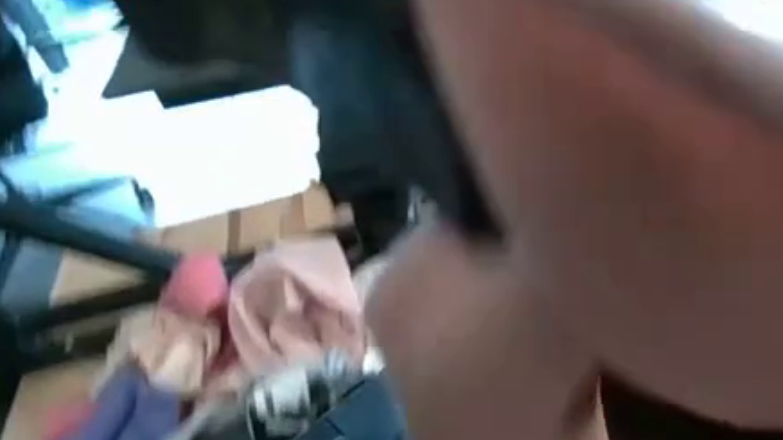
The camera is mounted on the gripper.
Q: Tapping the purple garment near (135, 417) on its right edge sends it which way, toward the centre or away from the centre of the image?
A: away from the centre
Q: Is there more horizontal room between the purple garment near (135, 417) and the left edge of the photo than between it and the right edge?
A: no
